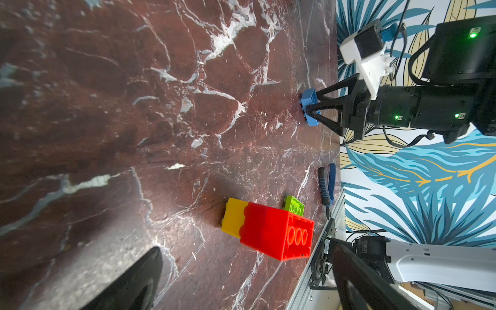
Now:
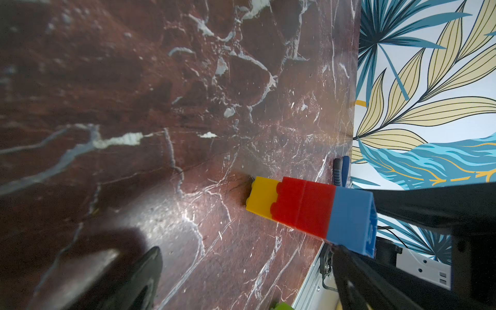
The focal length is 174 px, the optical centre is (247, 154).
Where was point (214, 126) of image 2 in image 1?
[181, 158]
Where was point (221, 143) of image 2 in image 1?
[190, 172]
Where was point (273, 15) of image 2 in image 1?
[237, 51]
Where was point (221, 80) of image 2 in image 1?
[187, 116]
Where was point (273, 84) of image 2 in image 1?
[242, 110]
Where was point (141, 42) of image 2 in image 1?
[106, 99]
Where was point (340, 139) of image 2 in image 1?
[325, 148]
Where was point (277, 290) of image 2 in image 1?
[263, 303]
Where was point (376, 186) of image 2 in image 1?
[366, 190]
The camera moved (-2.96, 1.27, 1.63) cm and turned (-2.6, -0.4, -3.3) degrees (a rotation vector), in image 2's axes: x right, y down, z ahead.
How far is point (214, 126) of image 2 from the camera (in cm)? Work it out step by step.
Match in image 1: (181, 158)
Lens distortion: small
Without the rotation = (181, 158) rotated by (2.6, 0.4, 3.3) degrees = (182, 146)
Parallax in x = 182 - 214 = -32 px
Pixels from centre = 182 - 247 = -65 px
Depth = (focal length · move right - pixels from centre · move ahead) / parallax = (174 · (-2.96) - (-65) · 1.63) / (-32) = (-515.04 - (-105.95)) / (-32) = -409.09 / (-32) = 12.8 cm
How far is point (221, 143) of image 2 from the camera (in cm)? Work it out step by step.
Match in image 1: (190, 172)
Lens distortion: small
Without the rotation = (190, 172) rotated by (2.6, 0.4, 3.3) degrees = (191, 161)
Parallax in x = 191 - 221 = -30 px
Pixels from centre = 191 - 247 = -56 px
Depth = (focal length · move right - pixels from centre · move ahead) / parallax = (174 · (-2.96) - (-56) · 1.63) / (-30) = (-515.04 - (-91.28)) / (-30) = -423.76 / (-30) = 14.1 cm
